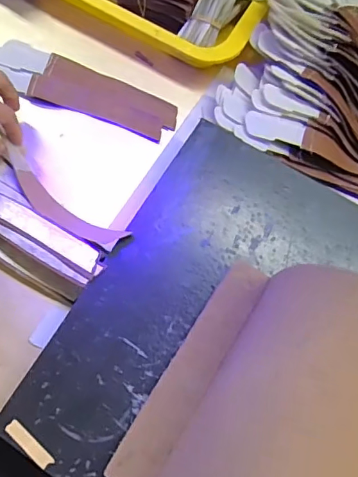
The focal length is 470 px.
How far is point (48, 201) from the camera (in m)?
0.408
